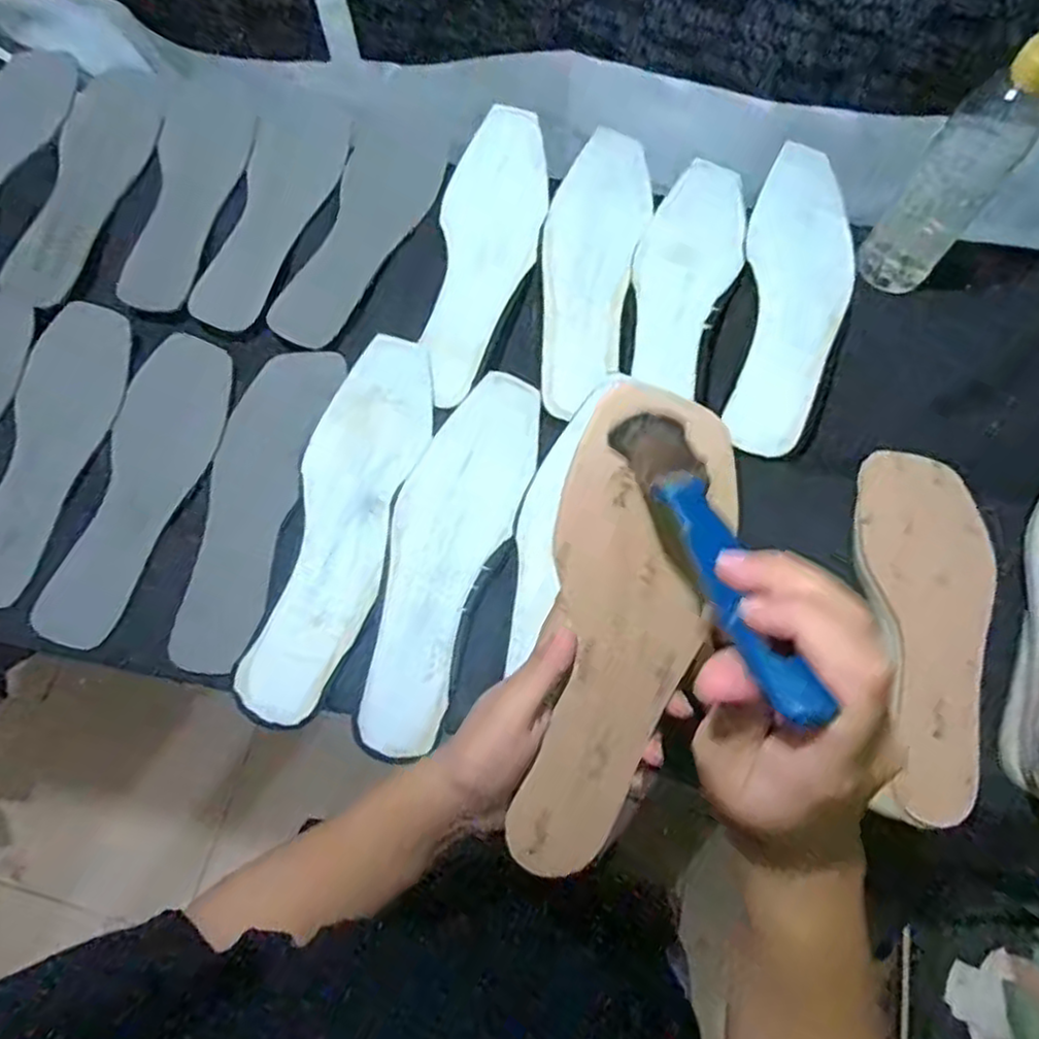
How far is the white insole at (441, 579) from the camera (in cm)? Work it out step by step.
Edge pixels: (509, 374), (370, 751)
Physical span ≈ 27.7 cm
Span in the image = √((509 - 370)² + (751 - 374)²) = 402 px
Focal length ≈ 720 px
Distance from the camera = focal length · physical span / span in the image = 720 · 27.7 / 402 = 49.6 cm
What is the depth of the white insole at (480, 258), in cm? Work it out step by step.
Edge pixels: (516, 108), (447, 409)
Physical span ≈ 25.1 cm
Span in the image = √((516 - 447)² + (409 - 108)²) = 309 px
Distance from the camera = focal length · physical span / span in the image = 720 · 25.1 / 309 = 58.5 cm
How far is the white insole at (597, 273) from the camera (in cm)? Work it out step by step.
Edge pixels: (618, 132), (555, 418)
Physical span ≈ 23.8 cm
Span in the image = √((618 - 555)² + (418 - 132)²) = 293 px
Distance from the camera = focal length · physical span / span in the image = 720 · 23.8 / 293 = 58.5 cm
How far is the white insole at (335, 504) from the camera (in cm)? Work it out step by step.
Edge pixels: (404, 340), (273, 724)
Physical span ≈ 28.4 cm
Span in the image = √((404 - 273)² + (724 - 340)²) = 406 px
Distance from the camera = focal length · physical span / span in the image = 720 · 28.4 / 406 = 50.4 cm
